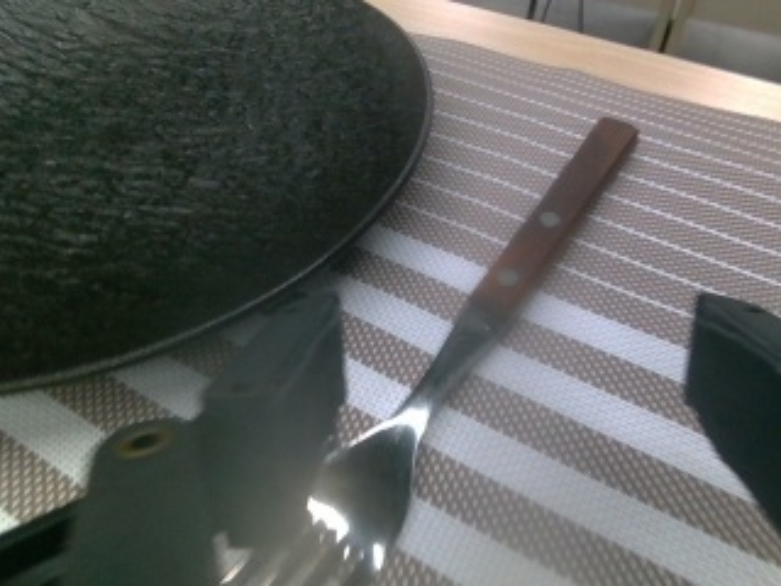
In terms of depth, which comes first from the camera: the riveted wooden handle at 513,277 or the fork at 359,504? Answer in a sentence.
Between the fork at 359,504 and the riveted wooden handle at 513,277, the nearer to the camera turns out to be the fork.
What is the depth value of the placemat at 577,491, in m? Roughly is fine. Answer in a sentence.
The placemat at 577,491 sits 0.12 m from the camera.
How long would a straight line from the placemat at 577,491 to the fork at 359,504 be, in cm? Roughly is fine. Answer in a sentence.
The vector from the placemat at 577,491 to the fork at 359,504 has a length of 5 cm.
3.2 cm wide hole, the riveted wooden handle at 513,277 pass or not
yes
